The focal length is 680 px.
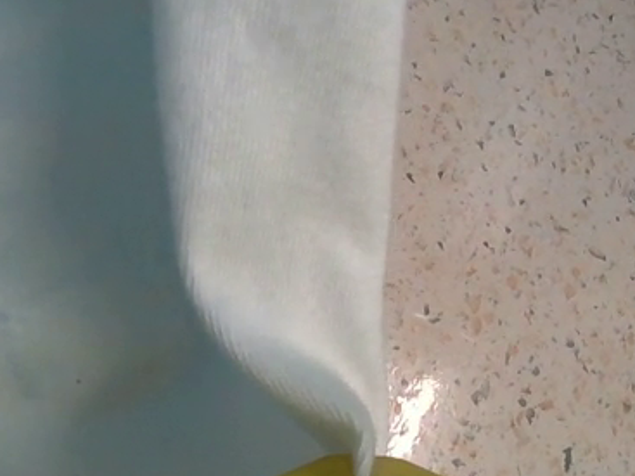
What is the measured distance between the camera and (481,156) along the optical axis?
164 mm

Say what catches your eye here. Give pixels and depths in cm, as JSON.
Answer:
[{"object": "shirt", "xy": [284, 128], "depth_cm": 10.0}]

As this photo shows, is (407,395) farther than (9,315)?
Yes

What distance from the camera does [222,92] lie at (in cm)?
9.3

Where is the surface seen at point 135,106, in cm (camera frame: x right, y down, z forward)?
(-3.4, -2.5, 12.8)

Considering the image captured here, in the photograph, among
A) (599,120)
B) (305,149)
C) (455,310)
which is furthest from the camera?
(599,120)

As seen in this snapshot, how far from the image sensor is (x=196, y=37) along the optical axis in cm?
9.1

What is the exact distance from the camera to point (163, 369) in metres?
0.117

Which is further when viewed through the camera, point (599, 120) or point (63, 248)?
point (599, 120)

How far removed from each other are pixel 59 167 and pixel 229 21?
0.148 ft

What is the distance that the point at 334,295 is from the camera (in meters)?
0.100

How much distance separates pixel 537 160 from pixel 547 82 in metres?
0.025

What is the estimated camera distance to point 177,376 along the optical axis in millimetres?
118

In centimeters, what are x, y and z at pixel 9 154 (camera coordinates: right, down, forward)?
(-5.2, -1.4, 11.6)

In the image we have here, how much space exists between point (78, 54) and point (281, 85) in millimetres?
48

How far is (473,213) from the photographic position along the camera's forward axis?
0.158 metres

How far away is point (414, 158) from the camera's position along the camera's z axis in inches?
6.07

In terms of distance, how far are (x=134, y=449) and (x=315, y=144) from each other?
0.058 m
